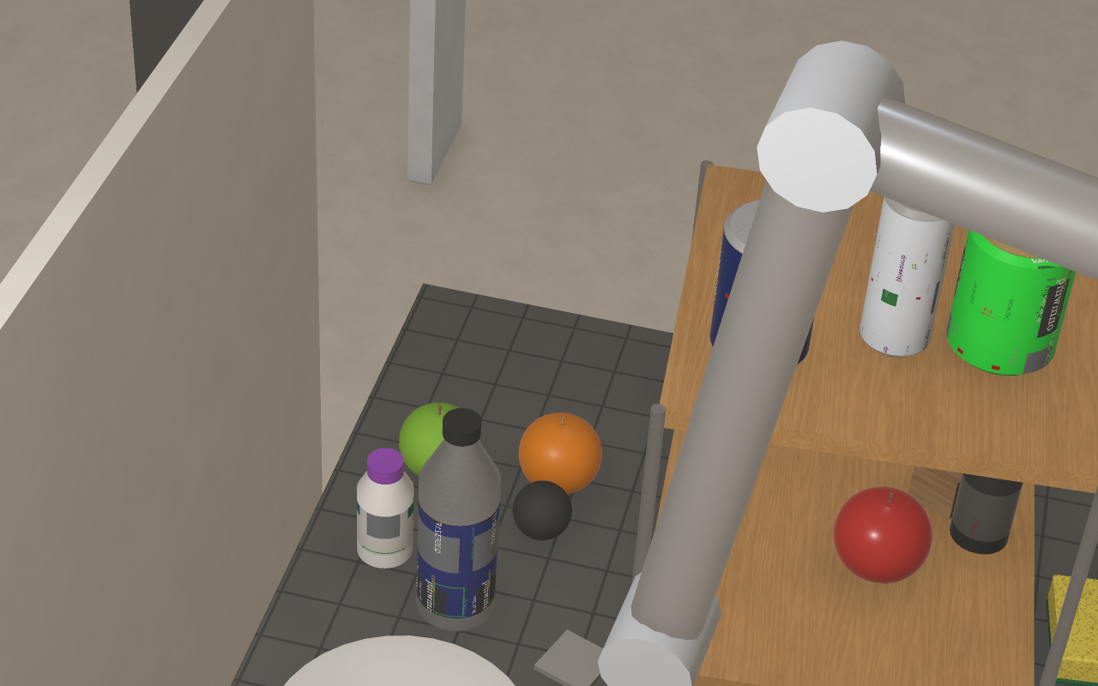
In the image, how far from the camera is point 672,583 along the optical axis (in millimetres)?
1508

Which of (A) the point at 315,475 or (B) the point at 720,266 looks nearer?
(B) the point at 720,266

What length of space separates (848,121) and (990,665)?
0.712m

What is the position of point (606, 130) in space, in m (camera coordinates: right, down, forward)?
(0.093, -0.347, 3.655)

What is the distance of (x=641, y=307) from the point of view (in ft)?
10.852

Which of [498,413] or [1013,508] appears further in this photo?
[498,413]

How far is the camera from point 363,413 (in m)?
2.015

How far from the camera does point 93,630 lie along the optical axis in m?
1.755

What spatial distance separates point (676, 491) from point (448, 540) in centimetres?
33.3

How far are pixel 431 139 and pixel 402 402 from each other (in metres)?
1.473

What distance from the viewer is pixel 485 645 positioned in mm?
1809

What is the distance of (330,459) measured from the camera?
3.023 m

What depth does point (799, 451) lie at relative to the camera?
77.98 inches

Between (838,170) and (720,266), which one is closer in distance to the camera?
(838,170)

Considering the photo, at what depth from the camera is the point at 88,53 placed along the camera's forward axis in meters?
3.749

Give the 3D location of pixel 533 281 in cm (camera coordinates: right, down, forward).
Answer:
(-2.2, -9.2, 334.1)

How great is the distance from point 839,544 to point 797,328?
0.524 meters
